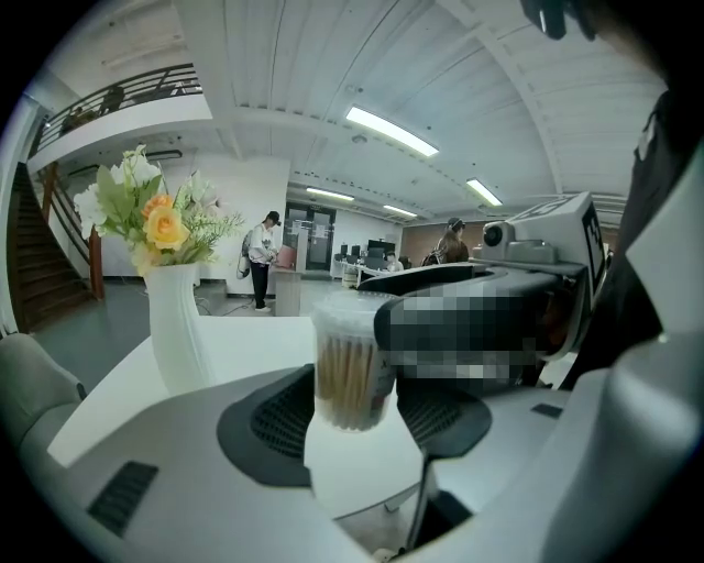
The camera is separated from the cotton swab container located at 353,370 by 0.07 metres.
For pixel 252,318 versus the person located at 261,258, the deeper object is the person located at 261,258.
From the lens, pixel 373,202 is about 4.87 metres away.
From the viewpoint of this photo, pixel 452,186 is 3.04 metres away.
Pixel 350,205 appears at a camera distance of 5.07 metres.
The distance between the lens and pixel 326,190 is 3.56 metres.
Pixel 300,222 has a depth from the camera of 5.02 metres.
